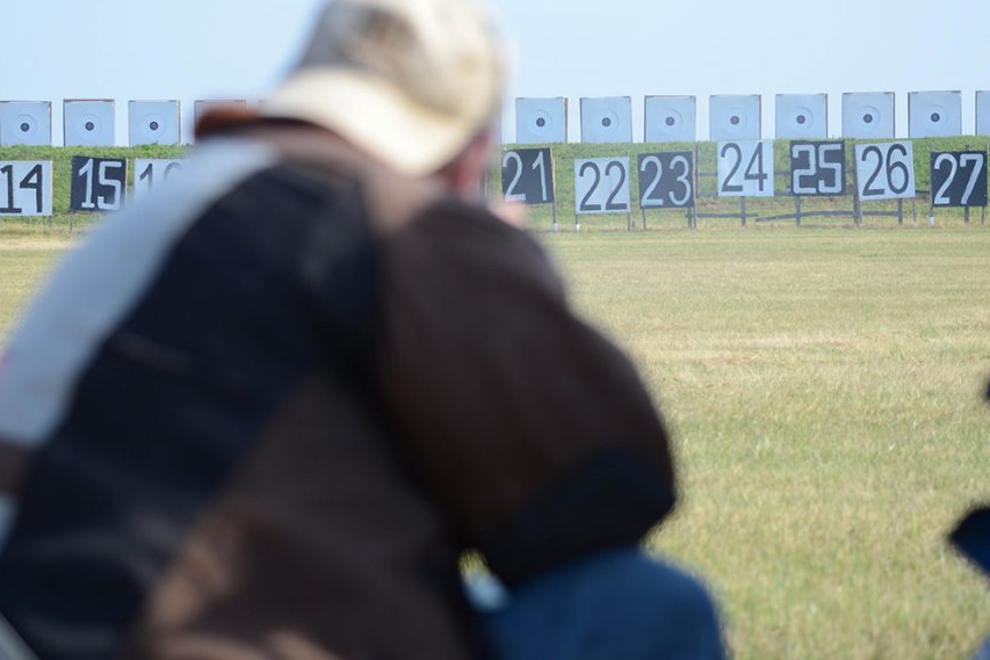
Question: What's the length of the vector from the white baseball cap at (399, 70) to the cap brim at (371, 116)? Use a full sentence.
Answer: The distance from the white baseball cap at (399, 70) to the cap brim at (371, 116) is 0.06 m.

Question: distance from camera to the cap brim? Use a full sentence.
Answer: Looking through the camera, the cap brim is about 2.40 m away.

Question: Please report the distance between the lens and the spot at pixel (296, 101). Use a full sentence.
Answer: The camera's distance to the spot at pixel (296, 101) comes out to 2.41 m.

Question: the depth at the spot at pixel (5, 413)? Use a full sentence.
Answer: The depth of the spot at pixel (5, 413) is 2.26 m.

